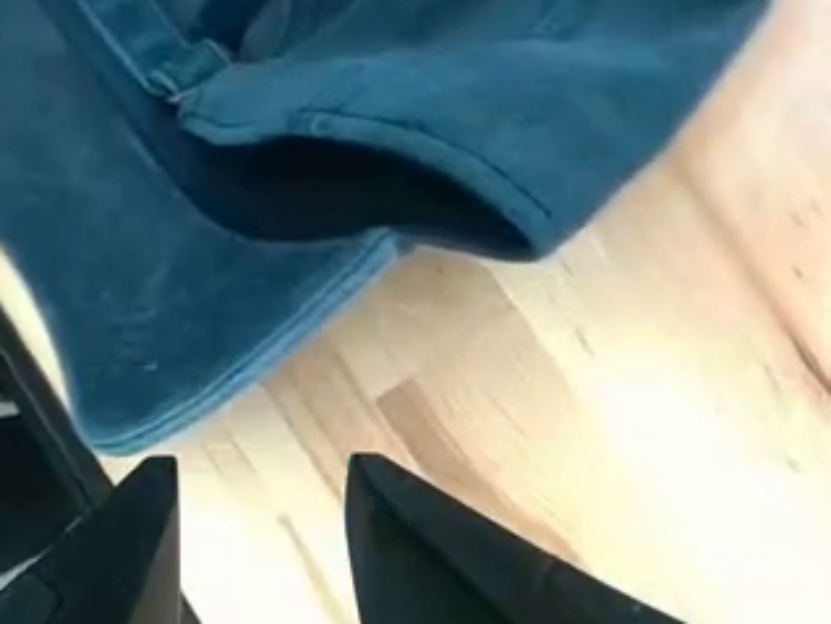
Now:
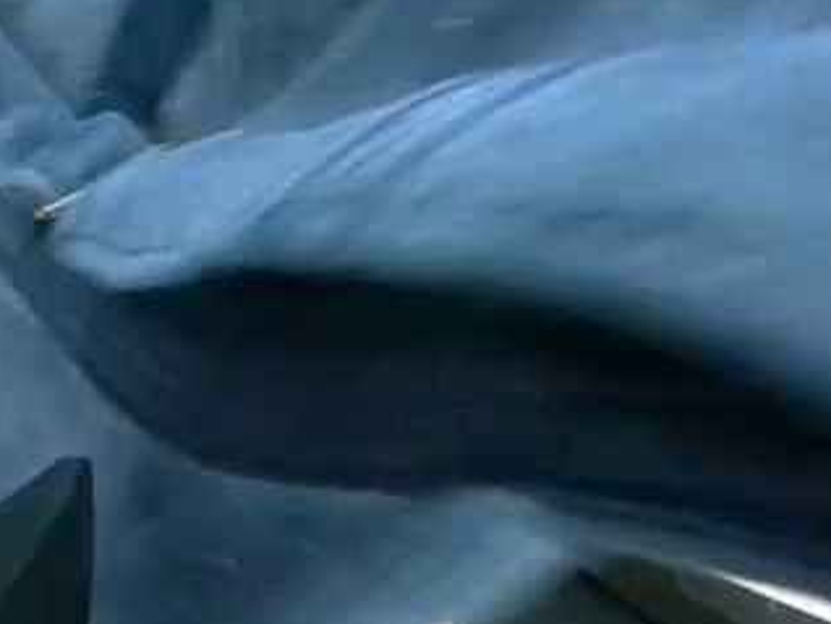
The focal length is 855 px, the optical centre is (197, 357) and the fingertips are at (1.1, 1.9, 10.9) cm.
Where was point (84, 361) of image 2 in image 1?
[184, 188]
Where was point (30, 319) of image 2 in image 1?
[149, 163]
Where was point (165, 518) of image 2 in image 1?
[230, 268]
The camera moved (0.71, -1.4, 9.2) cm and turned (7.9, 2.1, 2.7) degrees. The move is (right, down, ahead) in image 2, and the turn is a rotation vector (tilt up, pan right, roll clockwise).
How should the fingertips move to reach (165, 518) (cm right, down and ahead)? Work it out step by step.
Same point in image 1: (230, 268)
Lens distortion: small
With the camera's turn undone = (230, 268) rotated by (-7.9, -2.1, -2.7) degrees = (197, 386)
Disparity in y = 386 − 518 = -132 px
Pixels from centre = 386 − 357 = 29 px
Depth = (focal length × move down − pixels from centre × move ahead) / disparity = (855 × (-1.4) − 29 × 9.2) / (-132) = (-1197 − 266.8) / (-132) = -1463.8 / (-132) = 11.1 cm
Right of the camera = (x − centre x) × depth / focal length = (165 − 197) × 11.1 / 855 = -0.4 cm
Down from the camera = (y − centre y) × depth / focal length = (518 − 357) × 11.1 / 855 = 2.1 cm
From the fingertips = (right, down, depth) − fingertips = (-0.4, 2.1, 11.1) − (1.1, 1.9, 10.9) = (-1.5, 0.2, 0.2) cm
Would the fingertips close on that exact spot? yes
